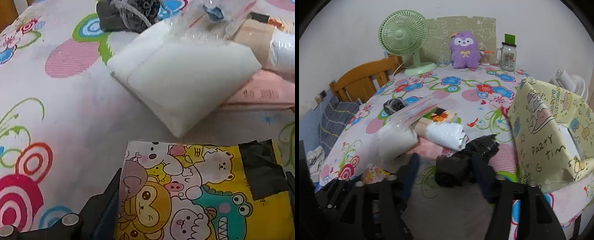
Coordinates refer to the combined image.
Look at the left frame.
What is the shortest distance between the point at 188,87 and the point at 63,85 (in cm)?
11.0

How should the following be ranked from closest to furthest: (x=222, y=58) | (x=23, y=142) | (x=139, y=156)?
(x=139, y=156)
(x=222, y=58)
(x=23, y=142)

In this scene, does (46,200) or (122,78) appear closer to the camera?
(46,200)

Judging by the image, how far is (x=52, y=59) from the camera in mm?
215

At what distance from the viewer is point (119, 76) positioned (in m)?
0.163

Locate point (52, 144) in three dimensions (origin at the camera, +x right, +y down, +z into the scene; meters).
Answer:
(-0.065, 0.017, 0.153)

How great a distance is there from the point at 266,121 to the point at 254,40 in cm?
5.6

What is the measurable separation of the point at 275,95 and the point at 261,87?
11 mm

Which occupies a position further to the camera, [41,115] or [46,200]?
[41,115]

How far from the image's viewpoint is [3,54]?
0.792 feet

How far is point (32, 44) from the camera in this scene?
242 millimetres

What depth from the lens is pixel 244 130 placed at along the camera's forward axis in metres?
0.140

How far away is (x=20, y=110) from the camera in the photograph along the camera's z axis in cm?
17.8

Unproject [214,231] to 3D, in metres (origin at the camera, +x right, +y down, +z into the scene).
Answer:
(0.024, 0.043, 0.083)

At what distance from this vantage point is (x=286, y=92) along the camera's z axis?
0.146 meters

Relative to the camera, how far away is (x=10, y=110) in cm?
18.0
